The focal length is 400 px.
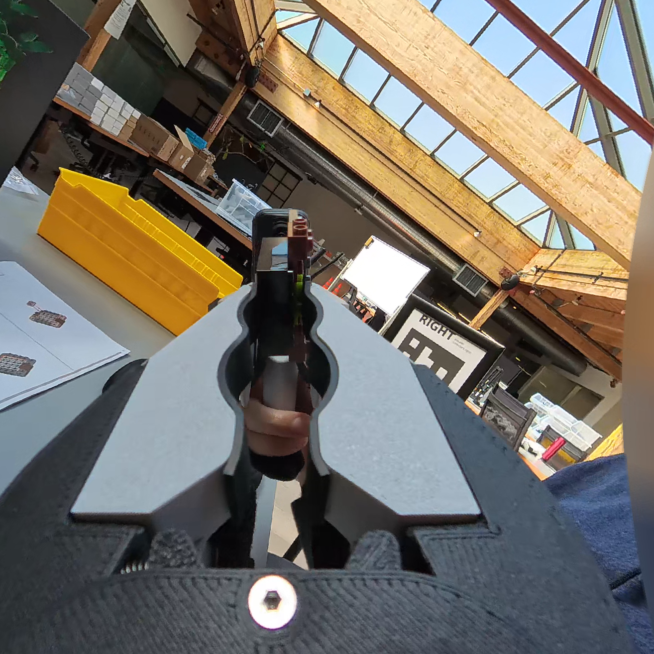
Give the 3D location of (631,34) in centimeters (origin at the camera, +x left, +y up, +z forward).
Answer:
(-371.3, 365.0, 542.4)

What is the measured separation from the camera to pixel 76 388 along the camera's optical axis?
341 mm

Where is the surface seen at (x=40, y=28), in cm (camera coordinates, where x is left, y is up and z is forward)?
(27.7, 28.6, 35.2)

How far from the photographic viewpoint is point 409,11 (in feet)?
13.236

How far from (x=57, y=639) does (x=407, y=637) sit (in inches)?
1.62

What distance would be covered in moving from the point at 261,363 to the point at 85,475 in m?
0.079

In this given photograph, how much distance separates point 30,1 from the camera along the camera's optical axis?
33.3 centimetres

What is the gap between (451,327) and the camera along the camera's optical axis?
93.3cm

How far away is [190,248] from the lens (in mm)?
743

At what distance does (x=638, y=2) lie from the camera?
5263mm

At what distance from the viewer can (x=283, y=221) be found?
0.299m

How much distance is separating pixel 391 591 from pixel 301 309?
0.088 m

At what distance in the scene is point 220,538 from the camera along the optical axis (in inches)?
12.09

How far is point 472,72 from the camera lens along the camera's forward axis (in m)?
4.218

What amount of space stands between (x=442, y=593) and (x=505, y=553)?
0.015 metres

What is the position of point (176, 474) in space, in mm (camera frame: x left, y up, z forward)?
(27, -26, 68)
